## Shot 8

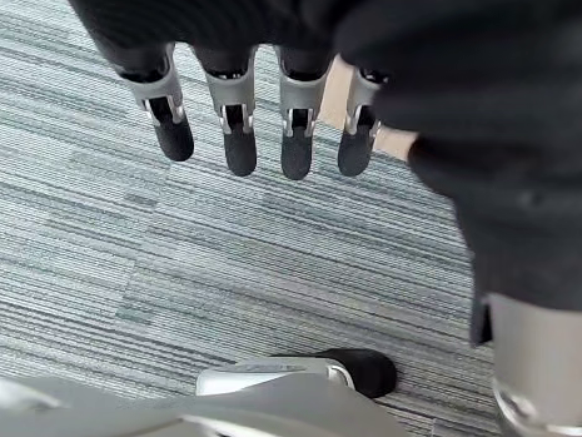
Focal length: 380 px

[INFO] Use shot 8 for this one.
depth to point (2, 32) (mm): 626
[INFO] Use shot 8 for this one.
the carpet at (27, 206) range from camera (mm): 555
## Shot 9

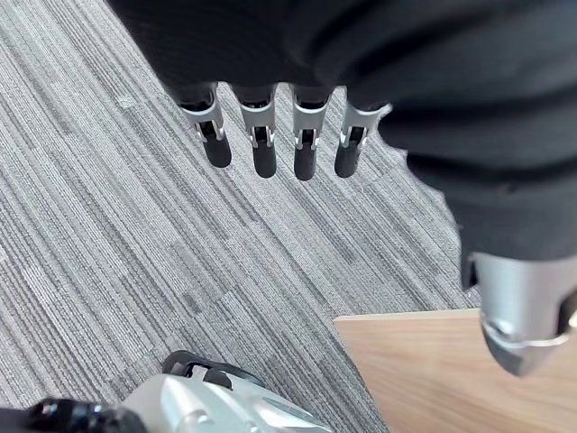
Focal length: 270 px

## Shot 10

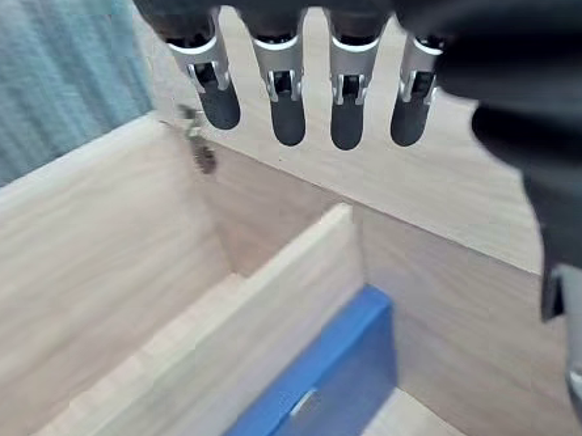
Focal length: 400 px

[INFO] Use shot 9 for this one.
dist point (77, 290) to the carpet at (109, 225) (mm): 128
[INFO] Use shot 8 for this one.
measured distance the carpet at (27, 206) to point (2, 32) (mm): 303
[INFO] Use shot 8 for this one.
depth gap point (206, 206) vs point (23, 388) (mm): 499
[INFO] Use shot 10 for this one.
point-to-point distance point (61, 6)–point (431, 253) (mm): 580
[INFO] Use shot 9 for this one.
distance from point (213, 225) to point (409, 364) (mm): 438
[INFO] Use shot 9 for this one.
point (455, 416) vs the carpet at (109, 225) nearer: point (455, 416)
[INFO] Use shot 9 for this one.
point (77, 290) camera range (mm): 485
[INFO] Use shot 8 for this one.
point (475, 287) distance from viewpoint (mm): 61
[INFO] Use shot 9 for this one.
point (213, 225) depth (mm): 585
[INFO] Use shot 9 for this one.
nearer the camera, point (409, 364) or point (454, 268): point (409, 364)
